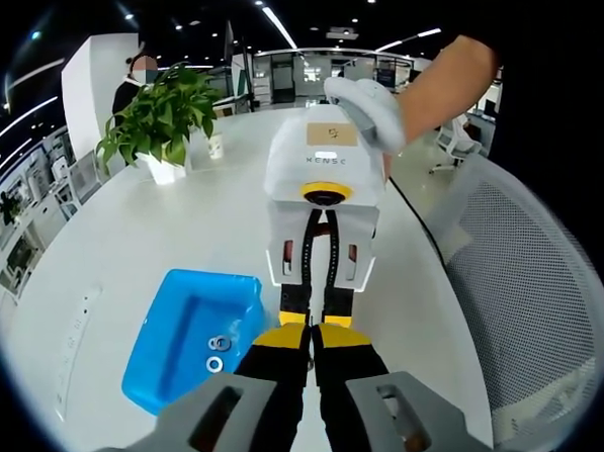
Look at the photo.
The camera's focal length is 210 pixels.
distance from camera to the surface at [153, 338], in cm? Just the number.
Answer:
16.6
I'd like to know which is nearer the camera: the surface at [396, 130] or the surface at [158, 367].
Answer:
surface at [396, 130]
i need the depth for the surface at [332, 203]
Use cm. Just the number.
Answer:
12.0
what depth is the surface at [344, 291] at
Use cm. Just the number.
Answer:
15.2
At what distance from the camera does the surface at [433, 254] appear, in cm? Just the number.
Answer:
28.3
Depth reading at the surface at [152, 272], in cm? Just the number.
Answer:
28.4
